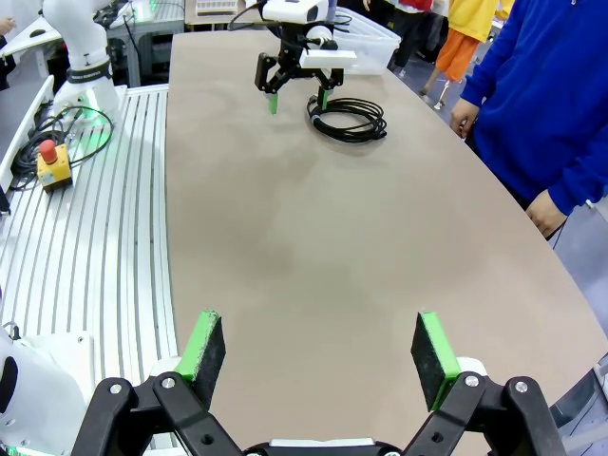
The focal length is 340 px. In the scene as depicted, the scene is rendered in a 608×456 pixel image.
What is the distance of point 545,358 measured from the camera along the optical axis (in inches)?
14.06

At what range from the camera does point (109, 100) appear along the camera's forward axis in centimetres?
79.8

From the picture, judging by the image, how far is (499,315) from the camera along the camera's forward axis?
1.295 ft

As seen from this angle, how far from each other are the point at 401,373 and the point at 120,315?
414mm

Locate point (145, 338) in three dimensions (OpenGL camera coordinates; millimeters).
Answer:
(-239, -154, -460)

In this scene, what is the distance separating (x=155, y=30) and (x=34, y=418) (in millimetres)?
1957

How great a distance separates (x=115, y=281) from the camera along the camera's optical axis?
509 millimetres

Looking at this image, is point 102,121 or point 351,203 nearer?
point 351,203

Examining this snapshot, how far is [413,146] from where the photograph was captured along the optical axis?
0.62m

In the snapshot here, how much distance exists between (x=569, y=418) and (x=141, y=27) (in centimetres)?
258.2

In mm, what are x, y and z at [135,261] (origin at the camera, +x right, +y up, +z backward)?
(-292, -45, -540)

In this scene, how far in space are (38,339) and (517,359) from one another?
0.68m

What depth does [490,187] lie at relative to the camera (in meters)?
0.58

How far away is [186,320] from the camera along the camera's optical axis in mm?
338

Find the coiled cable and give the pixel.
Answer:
(349, 120)

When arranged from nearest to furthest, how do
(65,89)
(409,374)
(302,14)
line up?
1. (409,374)
2. (302,14)
3. (65,89)

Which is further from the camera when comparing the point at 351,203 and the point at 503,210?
the point at 503,210

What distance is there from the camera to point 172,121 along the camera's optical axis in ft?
1.88
